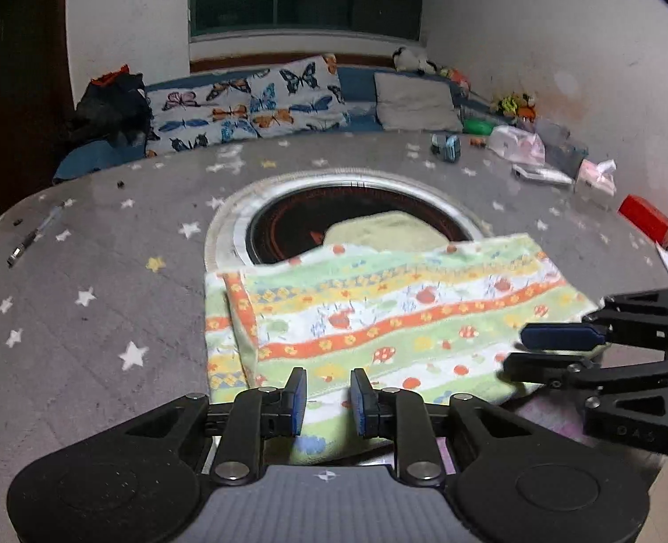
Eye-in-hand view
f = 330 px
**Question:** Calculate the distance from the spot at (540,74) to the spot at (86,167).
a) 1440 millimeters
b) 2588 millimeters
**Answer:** b

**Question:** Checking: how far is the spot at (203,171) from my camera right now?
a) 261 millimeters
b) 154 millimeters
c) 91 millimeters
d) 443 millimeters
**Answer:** d

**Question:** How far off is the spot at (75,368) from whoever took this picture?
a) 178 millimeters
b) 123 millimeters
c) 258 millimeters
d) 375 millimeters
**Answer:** a

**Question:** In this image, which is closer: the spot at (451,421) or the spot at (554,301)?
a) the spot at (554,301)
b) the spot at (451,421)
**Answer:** b

